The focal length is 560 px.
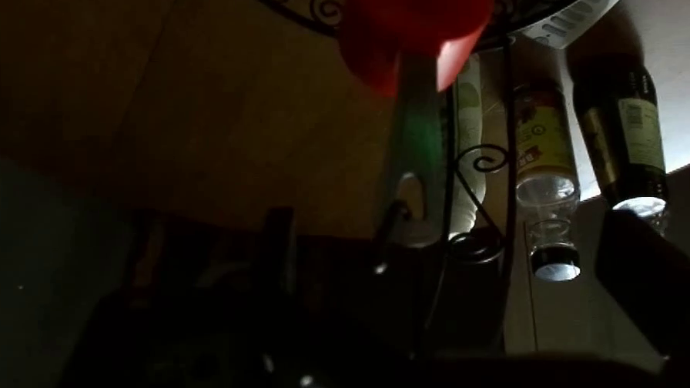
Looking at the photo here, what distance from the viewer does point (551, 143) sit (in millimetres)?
534

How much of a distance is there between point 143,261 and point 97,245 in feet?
0.361

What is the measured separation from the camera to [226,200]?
85.5 cm

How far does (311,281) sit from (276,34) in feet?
2.681

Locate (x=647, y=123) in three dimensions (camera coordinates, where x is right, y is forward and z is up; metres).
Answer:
(0.263, 0.494, 0.062)

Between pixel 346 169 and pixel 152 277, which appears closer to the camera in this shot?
pixel 346 169

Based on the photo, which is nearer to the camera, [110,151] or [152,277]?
[110,151]

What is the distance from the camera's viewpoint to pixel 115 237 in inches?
50.48

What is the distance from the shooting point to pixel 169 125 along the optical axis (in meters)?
0.709

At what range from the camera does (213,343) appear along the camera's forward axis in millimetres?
114

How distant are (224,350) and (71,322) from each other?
1185mm

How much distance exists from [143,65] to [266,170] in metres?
0.222

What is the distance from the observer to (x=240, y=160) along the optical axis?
0.759m

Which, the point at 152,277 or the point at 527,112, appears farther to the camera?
the point at 152,277

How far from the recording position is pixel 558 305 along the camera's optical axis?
1199 mm

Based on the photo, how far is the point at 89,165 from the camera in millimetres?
814

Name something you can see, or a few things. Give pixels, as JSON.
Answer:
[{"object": "hook", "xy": [386, 232]}]

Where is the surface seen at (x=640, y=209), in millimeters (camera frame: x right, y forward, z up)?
(246, 475, -12)
